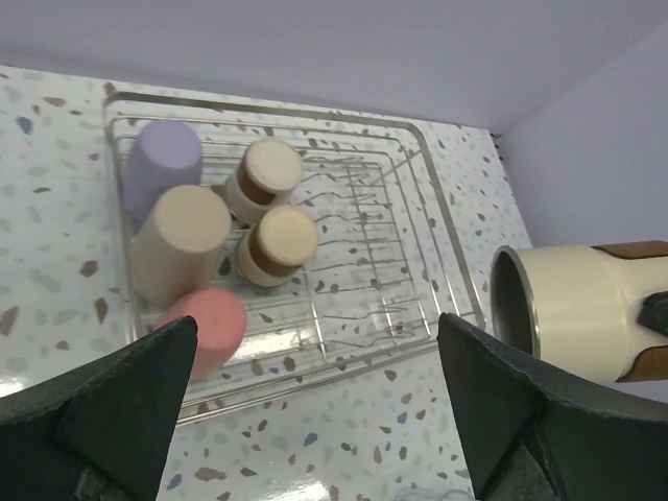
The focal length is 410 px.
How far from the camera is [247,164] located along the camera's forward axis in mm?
420

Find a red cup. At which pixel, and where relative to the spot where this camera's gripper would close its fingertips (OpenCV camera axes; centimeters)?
[208, 324], offset (-9.8, 3.2, 17.7)

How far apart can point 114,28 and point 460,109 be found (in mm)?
582

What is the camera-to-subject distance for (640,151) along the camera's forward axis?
2.288ft

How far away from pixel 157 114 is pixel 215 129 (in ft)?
0.24

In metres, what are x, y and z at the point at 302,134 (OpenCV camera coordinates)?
(-0.059, -0.182, 0.618)

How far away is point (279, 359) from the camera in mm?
483

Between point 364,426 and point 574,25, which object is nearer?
point 364,426

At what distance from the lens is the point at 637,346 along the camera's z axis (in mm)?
174

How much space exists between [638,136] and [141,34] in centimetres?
78.5

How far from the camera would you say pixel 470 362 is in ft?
0.38

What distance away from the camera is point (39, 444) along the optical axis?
0.07m

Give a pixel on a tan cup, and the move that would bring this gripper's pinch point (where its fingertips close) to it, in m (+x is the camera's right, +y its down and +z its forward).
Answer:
(183, 235), offset (-0.115, -0.039, 0.169)

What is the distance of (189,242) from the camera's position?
318 mm

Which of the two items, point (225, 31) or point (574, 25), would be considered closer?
point (225, 31)

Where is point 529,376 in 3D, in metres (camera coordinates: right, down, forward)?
(0.041, 0.026, 0.087)

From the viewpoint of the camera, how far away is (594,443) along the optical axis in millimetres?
61

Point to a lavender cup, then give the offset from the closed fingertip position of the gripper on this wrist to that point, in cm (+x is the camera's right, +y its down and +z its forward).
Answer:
[162, 156], offset (-14.8, -11.0, 20.5)

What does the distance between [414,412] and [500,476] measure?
48.8 cm
